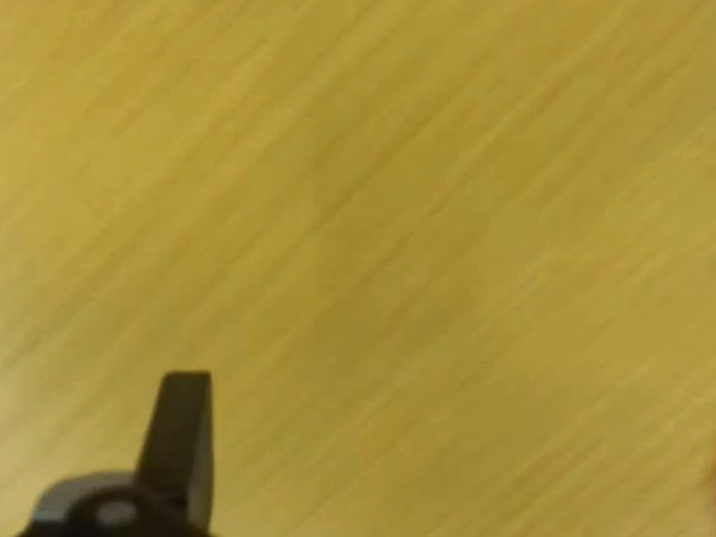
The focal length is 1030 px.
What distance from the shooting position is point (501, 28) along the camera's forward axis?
188mm

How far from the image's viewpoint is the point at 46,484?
0.710 ft

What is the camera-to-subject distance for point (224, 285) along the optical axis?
202 millimetres

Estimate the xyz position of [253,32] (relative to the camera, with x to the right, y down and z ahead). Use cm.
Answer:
(-1.9, -4.3, 18.5)

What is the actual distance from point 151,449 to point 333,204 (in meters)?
0.080

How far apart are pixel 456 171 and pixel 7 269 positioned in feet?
0.294

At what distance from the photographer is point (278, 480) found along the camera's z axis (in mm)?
219

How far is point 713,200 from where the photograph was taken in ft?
0.664

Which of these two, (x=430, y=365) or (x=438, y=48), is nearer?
(x=438, y=48)

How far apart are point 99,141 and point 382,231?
0.057m

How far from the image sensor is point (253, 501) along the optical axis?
221mm

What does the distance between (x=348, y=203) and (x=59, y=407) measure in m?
0.074

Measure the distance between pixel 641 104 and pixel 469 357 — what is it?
6.0 cm

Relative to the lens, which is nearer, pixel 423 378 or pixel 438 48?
pixel 438 48

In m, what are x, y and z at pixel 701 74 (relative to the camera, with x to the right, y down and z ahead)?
(0.063, -0.036, 0.193)

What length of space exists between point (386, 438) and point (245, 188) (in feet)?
0.204

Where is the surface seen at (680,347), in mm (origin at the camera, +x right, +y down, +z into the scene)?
(65, 16, 213)

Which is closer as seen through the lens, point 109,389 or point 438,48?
point 438,48

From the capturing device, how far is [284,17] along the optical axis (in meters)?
0.184

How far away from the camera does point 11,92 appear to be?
18.6cm

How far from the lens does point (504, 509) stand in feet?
0.739
